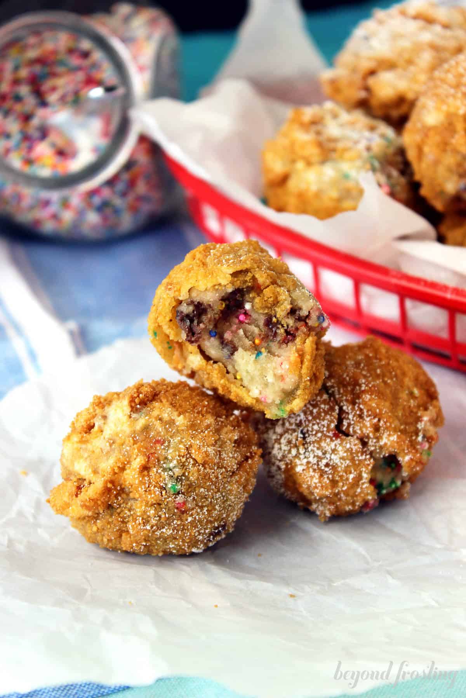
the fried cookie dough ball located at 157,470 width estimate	4.6 centimeters
